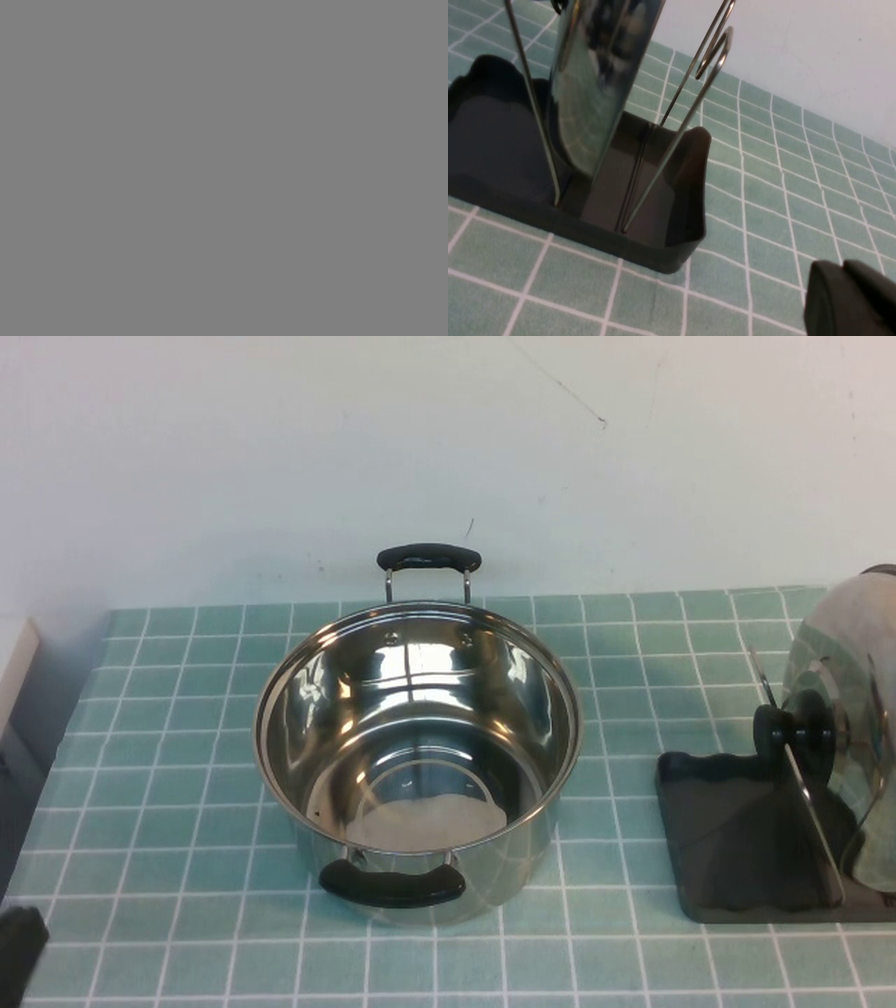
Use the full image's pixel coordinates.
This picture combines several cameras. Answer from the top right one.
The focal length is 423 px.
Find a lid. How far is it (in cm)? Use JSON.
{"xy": [598, 77], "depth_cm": 18.7}
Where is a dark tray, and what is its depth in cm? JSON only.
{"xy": [665, 231], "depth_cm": 32.9}
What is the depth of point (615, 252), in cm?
28.9
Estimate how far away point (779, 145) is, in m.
0.500
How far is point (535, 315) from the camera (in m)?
0.241
